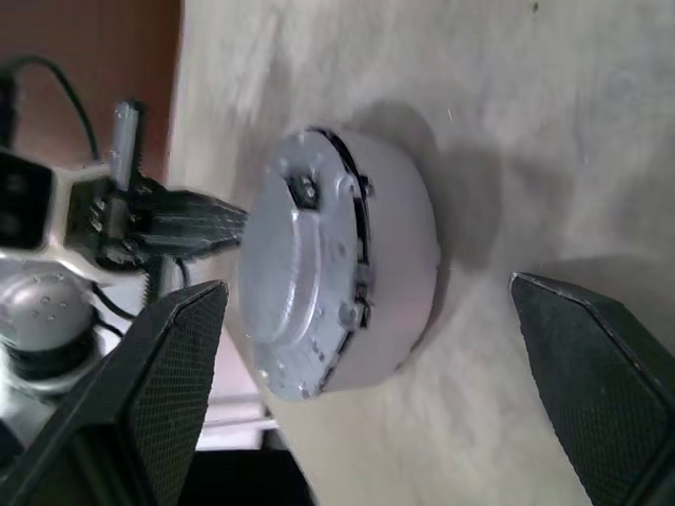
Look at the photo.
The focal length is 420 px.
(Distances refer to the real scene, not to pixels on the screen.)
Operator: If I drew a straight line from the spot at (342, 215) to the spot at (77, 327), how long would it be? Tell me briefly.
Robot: That's roughly 290 millimetres.
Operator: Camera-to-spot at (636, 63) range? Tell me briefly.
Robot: The spot at (636, 63) sits about 78 millimetres away.
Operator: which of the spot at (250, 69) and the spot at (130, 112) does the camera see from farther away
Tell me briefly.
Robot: The spot at (250, 69), it's more distant.
